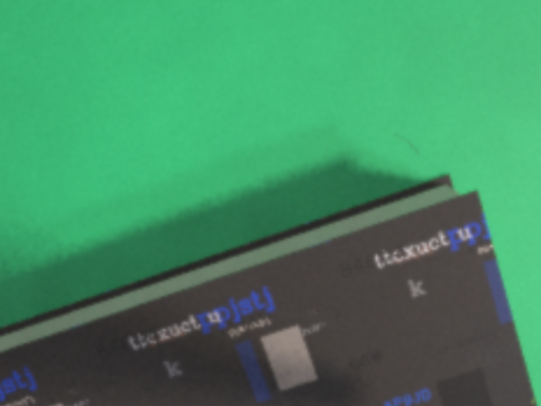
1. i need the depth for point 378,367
Roughly 16.1 centimeters.
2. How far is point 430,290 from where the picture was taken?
Roughly 15.9 centimeters.
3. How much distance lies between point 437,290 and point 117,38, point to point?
Roughly 9.0 centimeters.
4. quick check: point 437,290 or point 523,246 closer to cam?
Point 437,290.
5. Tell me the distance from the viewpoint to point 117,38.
Roughly 17.9 centimeters.
